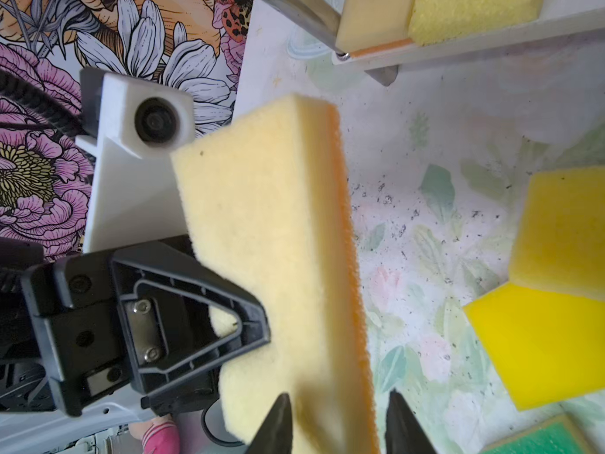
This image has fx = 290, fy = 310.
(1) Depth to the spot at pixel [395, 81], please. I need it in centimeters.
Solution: It's about 30 centimeters away.
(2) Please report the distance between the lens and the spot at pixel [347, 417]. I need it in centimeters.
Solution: The camera is 9 centimeters from the spot at pixel [347, 417].
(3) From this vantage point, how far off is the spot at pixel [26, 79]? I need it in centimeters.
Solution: The camera is 49 centimeters from the spot at pixel [26, 79].
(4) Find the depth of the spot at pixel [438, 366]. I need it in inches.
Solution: Roughly 9 inches.
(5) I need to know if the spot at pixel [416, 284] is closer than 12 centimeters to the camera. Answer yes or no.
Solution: No
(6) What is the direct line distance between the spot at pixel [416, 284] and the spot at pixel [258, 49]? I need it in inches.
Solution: About 19 inches, straight-line.
